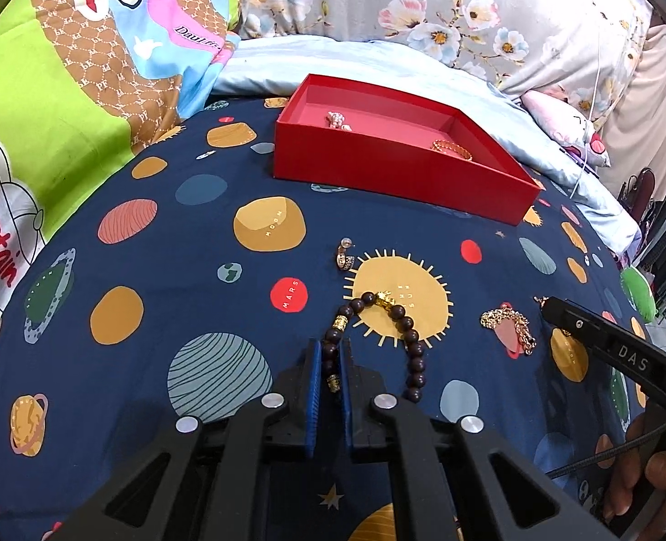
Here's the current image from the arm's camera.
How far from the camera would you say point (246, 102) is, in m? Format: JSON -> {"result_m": 0.353}
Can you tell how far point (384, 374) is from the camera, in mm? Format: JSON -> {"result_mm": 127}
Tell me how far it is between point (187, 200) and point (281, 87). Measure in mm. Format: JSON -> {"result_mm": 281}
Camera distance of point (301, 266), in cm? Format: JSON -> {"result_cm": 16.0}
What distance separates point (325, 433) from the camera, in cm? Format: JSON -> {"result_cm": 10.4}
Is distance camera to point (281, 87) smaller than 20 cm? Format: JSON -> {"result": false}
